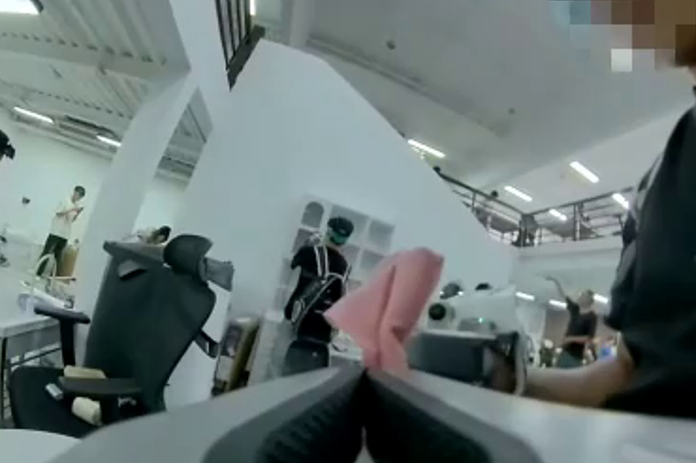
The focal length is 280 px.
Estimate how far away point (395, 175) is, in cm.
335.0
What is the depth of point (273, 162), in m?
2.876
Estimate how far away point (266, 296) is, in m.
2.528
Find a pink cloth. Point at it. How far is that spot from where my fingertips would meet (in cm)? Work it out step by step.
Where the fingertips would meet: pixel (376, 353), depth ≈ 11.0 cm
Pink cloth: pixel (380, 313), depth ≈ 14.0 cm
Forward = object depth − fingertip depth = 14.0 − 11.0 = 3.0 cm
Right of the fingertips ≈ 0.4 cm
Down from the fingertips ≈ -0.7 cm
Total distance = √(forward² + right² + down²) = √(3.0² + 0.4² + (-0.7)²) = 3.1 cm
